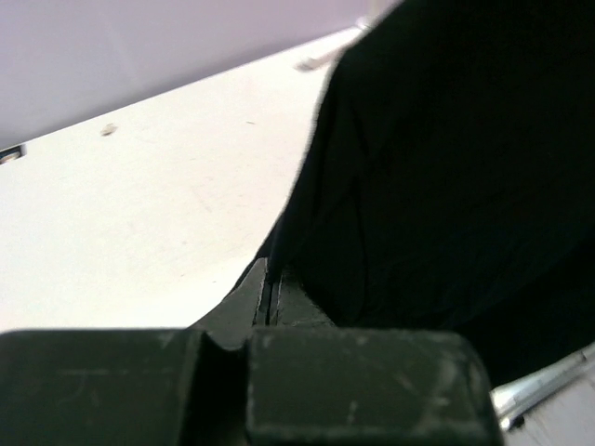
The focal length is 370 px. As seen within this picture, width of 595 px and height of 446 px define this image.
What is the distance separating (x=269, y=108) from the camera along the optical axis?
26.84 inches

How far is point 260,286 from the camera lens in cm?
11.1

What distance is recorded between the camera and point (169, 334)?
0.035 m

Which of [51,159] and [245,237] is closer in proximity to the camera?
[245,237]

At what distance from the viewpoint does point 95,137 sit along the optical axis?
2.183 ft

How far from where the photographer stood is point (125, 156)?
63.6 cm

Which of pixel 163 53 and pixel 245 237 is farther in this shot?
pixel 163 53

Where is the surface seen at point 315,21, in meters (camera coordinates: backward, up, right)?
(-0.761, 0.430, 0.053)

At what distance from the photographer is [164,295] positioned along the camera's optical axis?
49.2 centimetres

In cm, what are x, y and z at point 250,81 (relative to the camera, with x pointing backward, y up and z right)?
(-72.8, 29.1, -8.0)

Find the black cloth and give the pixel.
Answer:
(446, 167)

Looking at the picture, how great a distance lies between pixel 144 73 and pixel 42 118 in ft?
0.668

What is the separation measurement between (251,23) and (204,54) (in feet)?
0.356

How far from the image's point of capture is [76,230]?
556 mm

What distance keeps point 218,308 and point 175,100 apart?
703mm

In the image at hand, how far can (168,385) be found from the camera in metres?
0.035

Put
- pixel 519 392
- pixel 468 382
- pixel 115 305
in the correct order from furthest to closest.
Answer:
pixel 115 305, pixel 519 392, pixel 468 382

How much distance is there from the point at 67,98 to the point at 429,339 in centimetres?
79.5
